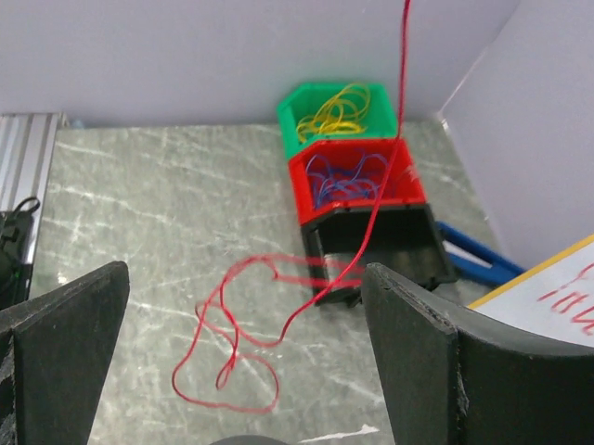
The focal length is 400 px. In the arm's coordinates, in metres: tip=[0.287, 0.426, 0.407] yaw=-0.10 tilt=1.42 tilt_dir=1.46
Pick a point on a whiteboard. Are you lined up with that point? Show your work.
Whiteboard: pixel (574, 301)
Spot straight below the gripper: (225, 407)
Gap right in the image ≈ 0.334 m
Gap up in the image ≈ 0.077 m
Image right, in the arm's axes = (cos(yaw), sin(yaw)) = (cos(-0.10), sin(-0.10)) = (0.995, -0.100)
Image up, in the arm's axes = (-sin(yaw), cos(yaw)) = (0.100, 0.995)
Move = gap right × image right + gap up × image up = 0.334 × (0.995, -0.100) + 0.077 × (0.100, 0.995) = (0.340, 0.043) m
Goal = tip + move = (0.287, 0.426) + (0.340, 0.043) = (0.627, 0.469) m
Distance to move = √(0.340² + 0.043²) = 0.343 m
Lined up (within 0.02 m)? 0.343 ≥ 0.02, so no
